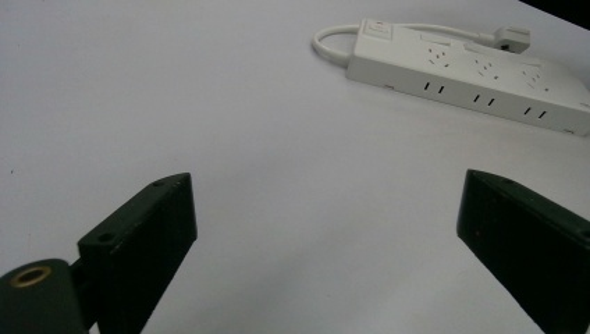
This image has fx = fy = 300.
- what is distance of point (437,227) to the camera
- 7.1 inches
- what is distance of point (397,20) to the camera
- 15.3 inches
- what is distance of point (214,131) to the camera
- 8.3 inches
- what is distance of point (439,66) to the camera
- 10.5 inches
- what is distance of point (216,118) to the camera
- 8.6 inches
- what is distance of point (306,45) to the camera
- 12.3 inches
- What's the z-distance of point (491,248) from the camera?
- 3.1 inches
